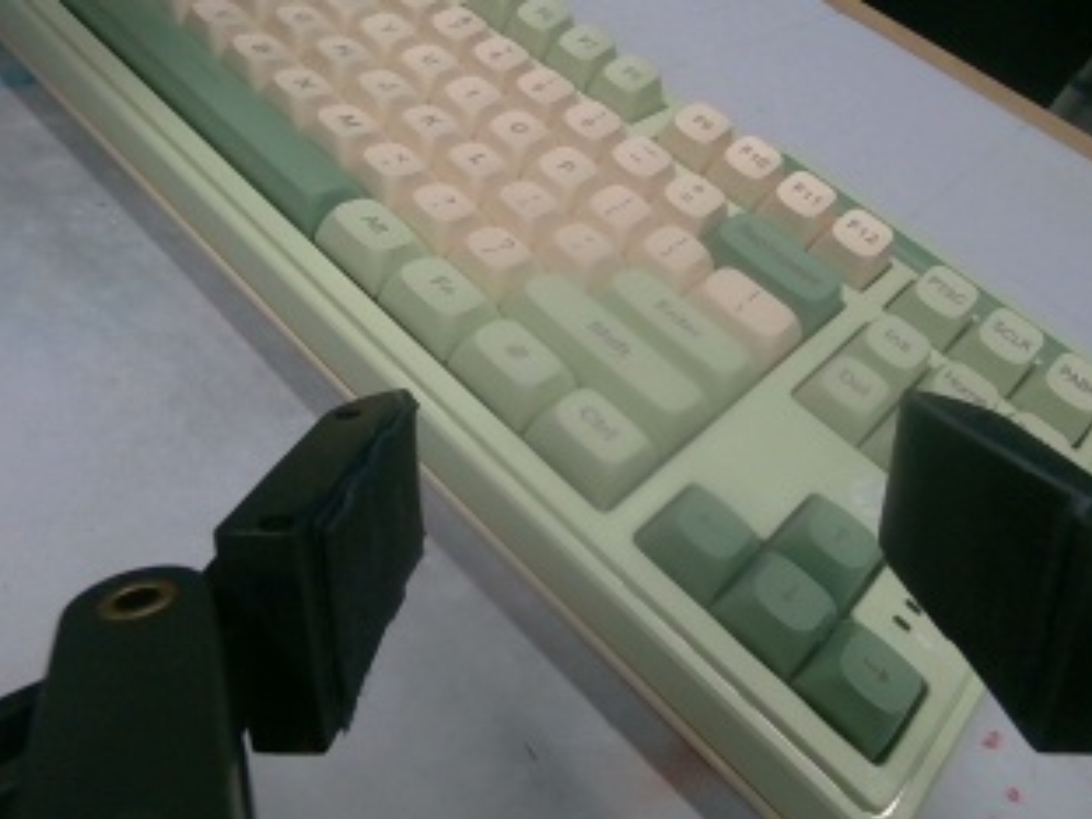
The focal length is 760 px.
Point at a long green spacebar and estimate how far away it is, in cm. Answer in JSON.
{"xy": [281, 166], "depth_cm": 17.7}
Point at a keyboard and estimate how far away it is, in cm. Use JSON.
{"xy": [540, 250], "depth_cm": 18.4}
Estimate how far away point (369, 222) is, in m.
0.172
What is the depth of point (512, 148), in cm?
20.3
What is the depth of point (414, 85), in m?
0.216
